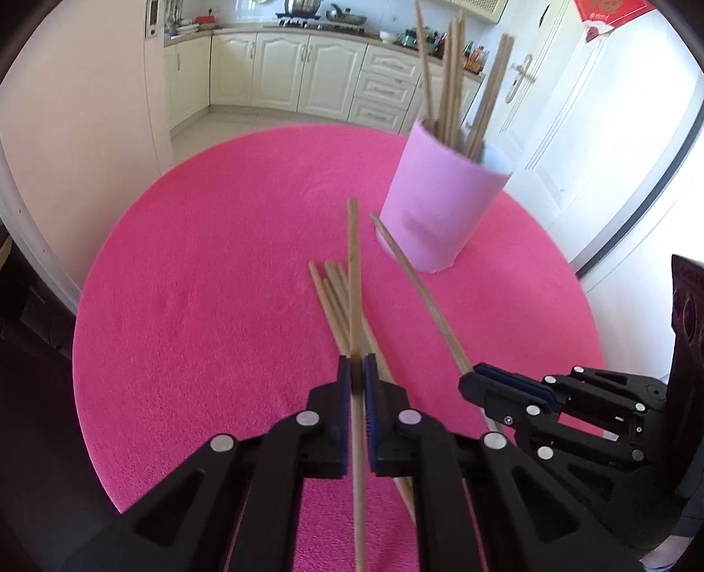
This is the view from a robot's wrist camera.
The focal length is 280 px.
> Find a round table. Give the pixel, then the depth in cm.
column 194, row 308, 16.9 cm
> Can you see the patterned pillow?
No.
